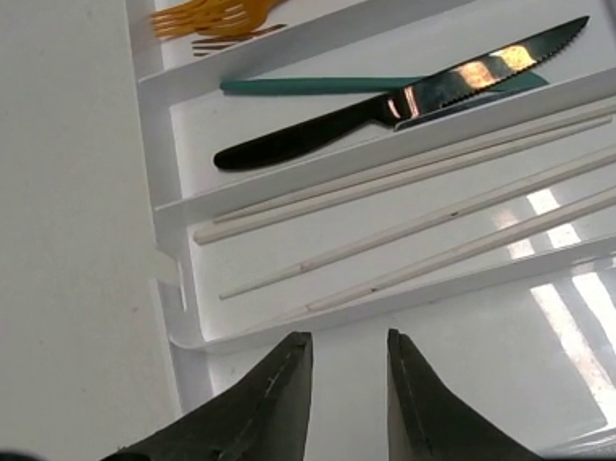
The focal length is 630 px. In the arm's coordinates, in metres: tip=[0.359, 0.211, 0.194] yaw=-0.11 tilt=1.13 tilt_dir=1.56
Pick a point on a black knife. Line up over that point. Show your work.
Black knife: at (391, 108)
Going straight down, the gripper lands at: (438, 391)
Gap right in the picture ≈ -0.021 m
Gap up in the picture ≈ 0.153 m
Picture right, in the arm's axes = (cos(yaw), sin(yaw)) = (cos(-0.11), sin(-0.11)) = (0.994, -0.110)
Picture up, in the arm's axes = (-sin(yaw), cos(yaw)) = (0.110, 0.994)
Move = gap right · picture right + gap up · picture up = -0.021 · (0.994, -0.110) + 0.153 · (0.110, 0.994) = (-0.004, 0.154) m
New position = tip + move = (0.359, 0.211) + (-0.004, 0.154) = (0.355, 0.365) m
Length of the move = √((-0.004)² + 0.154²) = 0.154 m
Already lined up (within 0.02 m)? 0.154 ≥ 0.02, so no
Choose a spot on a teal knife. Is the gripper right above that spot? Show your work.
Teal knife: at (310, 86)
Going straight down, the gripper lands at: (438, 391)
Gap right in the picture ≈ -0.068 m
Gap up in the picture ≈ 0.172 m
Picture right, in the arm's axes = (cos(yaw), sin(yaw)) = (cos(-0.11), sin(-0.11)) = (0.994, -0.110)
Picture up, in the arm's axes = (-sin(yaw), cos(yaw)) = (0.110, 0.994)
Move = gap right · picture right + gap up · picture up = -0.068 · (0.994, -0.110) + 0.172 · (0.110, 0.994) = (-0.049, 0.178) m
New position = tip + move = (0.359, 0.211) + (-0.049, 0.178) = (0.310, 0.389) m
Length of the move = √((-0.049)² + 0.178²) = 0.185 m
Lined up (within 0.02 m)? 0.185 ≥ 0.02, so no
